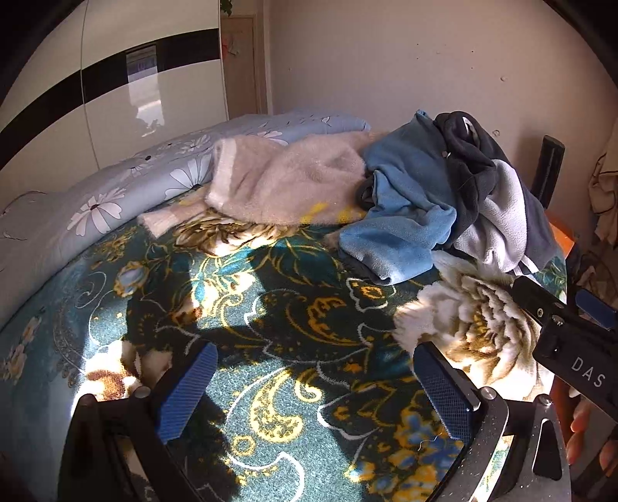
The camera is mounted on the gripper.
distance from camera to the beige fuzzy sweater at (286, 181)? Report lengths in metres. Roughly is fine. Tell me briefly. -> Along the camera's viewing axis, the beige fuzzy sweater at (286, 181) is 0.35 m out.
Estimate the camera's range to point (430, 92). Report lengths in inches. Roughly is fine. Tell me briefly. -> Seen from the camera, point (430, 92) lies at a depth of 47 in.
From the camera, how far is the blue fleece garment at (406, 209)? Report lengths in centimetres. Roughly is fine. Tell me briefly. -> The blue fleece garment at (406, 209) is at a depth of 28 cm.
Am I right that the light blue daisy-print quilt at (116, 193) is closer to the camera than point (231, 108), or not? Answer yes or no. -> yes
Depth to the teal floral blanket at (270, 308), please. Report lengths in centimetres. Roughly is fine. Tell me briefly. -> The teal floral blanket at (270, 308) is at a depth of 23 cm.
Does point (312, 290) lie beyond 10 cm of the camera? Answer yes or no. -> yes
